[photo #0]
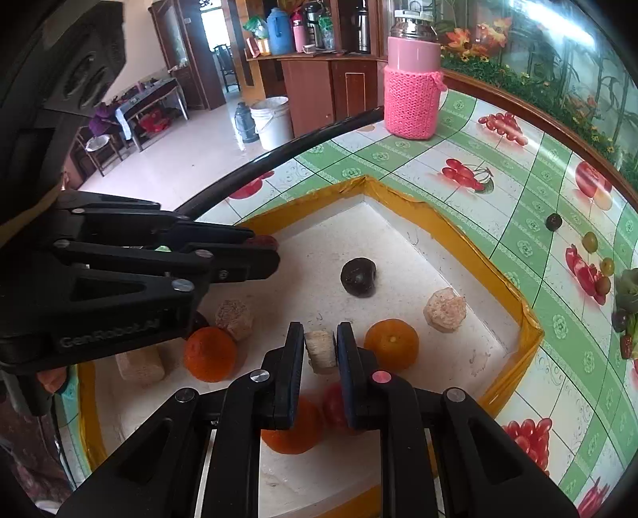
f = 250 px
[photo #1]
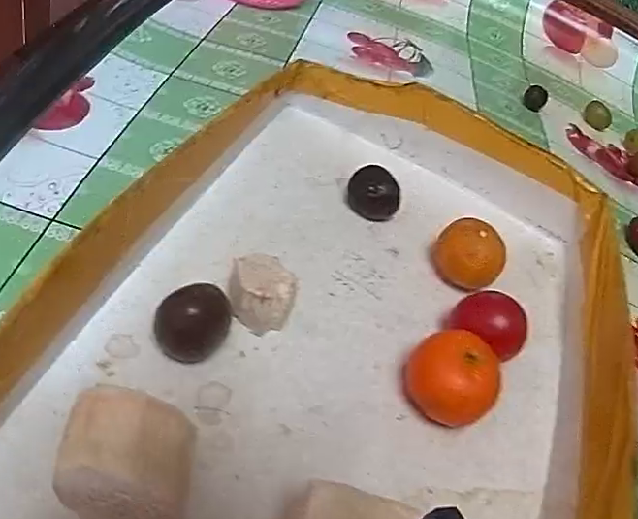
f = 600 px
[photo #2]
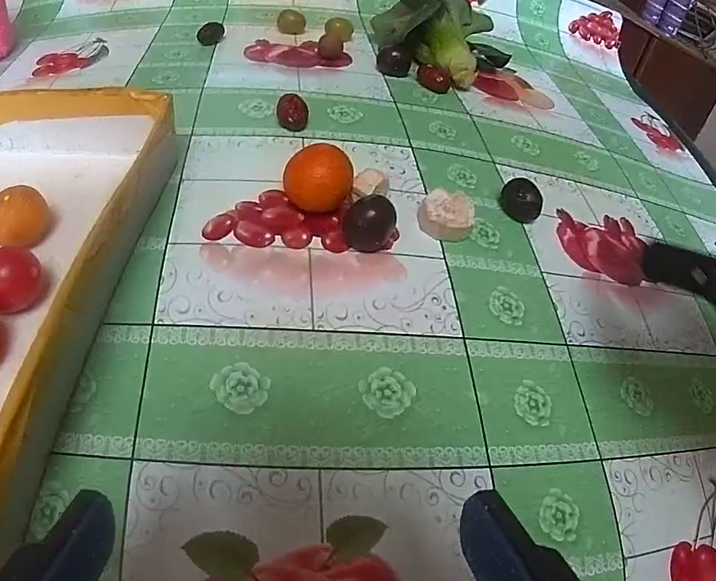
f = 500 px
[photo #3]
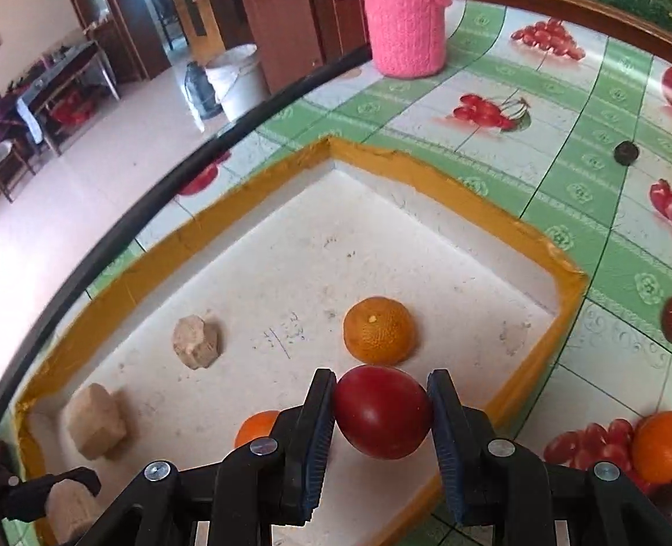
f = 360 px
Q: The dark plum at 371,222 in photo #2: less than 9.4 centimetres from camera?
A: No.
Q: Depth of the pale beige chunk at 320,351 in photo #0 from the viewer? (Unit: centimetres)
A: 10.8 centimetres.
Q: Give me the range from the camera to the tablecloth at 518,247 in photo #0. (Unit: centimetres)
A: 17.5 centimetres.
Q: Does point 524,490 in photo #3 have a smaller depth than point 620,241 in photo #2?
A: Yes.
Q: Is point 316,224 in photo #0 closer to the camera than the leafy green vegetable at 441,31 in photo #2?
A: Yes.
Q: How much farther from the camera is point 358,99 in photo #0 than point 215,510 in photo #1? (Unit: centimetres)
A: 92.8 centimetres.
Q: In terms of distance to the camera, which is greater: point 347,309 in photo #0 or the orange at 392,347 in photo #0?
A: Point 347,309 in photo #0.
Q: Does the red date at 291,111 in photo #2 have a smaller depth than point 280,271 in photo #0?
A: No.
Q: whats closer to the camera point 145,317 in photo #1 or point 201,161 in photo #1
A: Point 145,317 in photo #1.
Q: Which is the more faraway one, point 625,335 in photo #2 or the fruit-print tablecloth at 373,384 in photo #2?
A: Point 625,335 in photo #2.
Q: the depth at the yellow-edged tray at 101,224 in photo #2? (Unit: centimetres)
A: 16.3 centimetres.
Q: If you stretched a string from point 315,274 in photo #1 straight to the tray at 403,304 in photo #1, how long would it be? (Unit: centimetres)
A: 4.0 centimetres.
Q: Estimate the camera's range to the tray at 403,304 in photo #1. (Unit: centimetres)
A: 25.2 centimetres.
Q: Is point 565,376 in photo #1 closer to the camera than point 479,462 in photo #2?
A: No.
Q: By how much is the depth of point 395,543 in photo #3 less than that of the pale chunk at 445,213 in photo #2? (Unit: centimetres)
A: 15.8 centimetres.
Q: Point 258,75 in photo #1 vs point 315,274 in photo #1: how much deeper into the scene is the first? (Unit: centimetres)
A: 11.2 centimetres.
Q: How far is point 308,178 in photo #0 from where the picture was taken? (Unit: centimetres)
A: 25.1 centimetres.
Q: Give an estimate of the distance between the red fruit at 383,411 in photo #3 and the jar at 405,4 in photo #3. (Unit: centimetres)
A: 32.1 centimetres.
